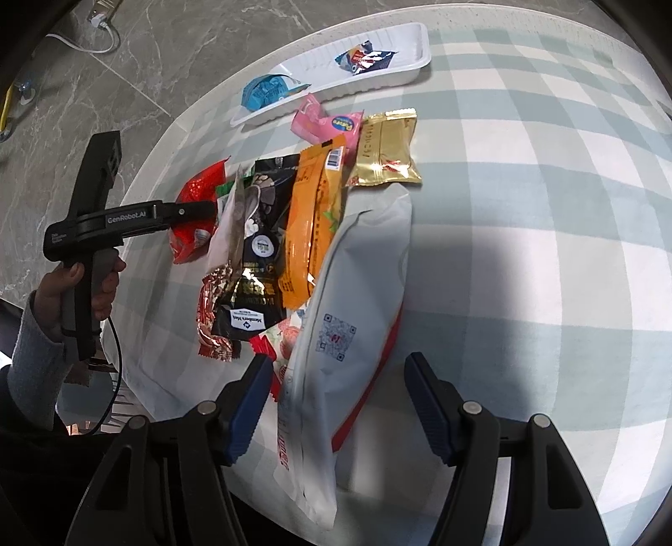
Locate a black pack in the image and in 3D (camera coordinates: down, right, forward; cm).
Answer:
(256, 252), at (-2.3, -5.2, 15.8)

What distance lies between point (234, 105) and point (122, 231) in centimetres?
42.1

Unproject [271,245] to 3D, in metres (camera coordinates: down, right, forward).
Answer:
(-0.028, -0.044, 0.165)

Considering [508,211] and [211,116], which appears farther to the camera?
[211,116]

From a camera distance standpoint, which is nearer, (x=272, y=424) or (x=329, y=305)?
(x=329, y=305)

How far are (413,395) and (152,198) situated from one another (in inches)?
24.14

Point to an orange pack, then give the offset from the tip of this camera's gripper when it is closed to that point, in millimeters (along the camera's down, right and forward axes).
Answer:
(313, 219), offset (-78, -15, 21)

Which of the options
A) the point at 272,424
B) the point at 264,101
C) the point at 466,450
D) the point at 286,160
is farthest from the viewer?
the point at 264,101

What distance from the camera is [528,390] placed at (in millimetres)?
94

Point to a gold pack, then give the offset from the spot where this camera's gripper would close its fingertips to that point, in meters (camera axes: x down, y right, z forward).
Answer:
(389, 147), offset (-0.131, 0.034, 0.022)

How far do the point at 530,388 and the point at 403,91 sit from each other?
0.272 m

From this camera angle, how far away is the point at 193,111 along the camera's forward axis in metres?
0.463

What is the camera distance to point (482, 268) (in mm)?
124

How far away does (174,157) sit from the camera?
1.539ft

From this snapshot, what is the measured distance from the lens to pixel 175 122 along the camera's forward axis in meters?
0.490

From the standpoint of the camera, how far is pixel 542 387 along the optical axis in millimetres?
91

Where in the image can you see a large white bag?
(357,294)

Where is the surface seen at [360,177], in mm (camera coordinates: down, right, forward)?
(-71, 15, 154)

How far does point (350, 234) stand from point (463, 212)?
0.250 feet

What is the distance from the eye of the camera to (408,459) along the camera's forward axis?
107 mm

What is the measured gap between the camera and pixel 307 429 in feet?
0.303
